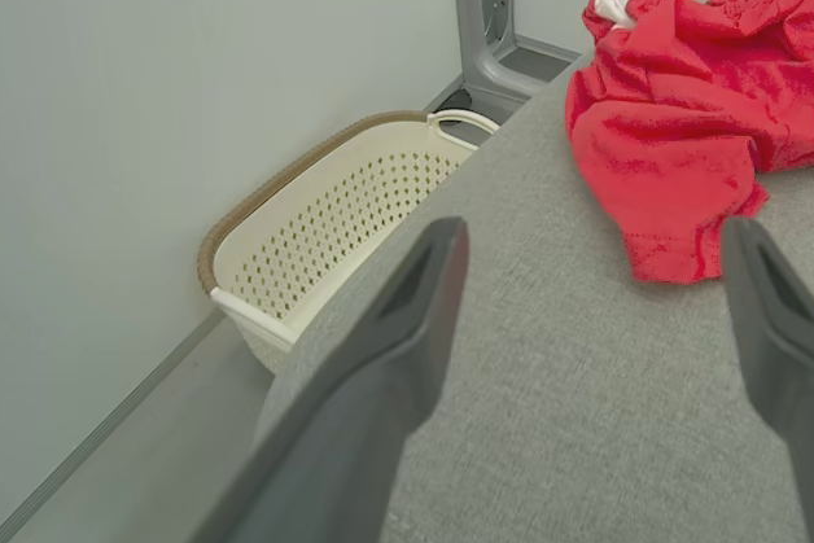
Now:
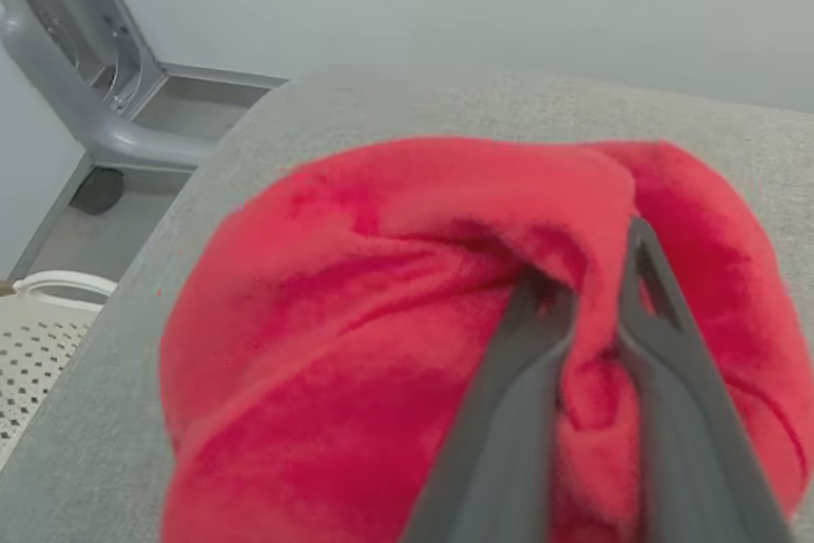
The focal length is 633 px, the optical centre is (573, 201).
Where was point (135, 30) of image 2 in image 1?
[510, 5]
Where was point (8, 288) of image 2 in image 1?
[422, 117]
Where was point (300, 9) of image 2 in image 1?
hidden
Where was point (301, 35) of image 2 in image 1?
hidden
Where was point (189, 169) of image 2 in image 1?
[528, 101]
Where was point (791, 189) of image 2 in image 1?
out of view
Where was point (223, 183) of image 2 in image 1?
hidden
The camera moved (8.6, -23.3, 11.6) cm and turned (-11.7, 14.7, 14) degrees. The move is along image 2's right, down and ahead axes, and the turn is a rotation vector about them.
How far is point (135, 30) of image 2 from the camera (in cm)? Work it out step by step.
Match in image 1: (510, 5)
Lens distortion: too large to triangulate
Depth by eye ~ 73.4 cm
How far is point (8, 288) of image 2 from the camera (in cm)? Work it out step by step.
Match in image 1: (422, 117)
Lens distortion: too large to triangulate
Depth by eye ~ 50.4 cm
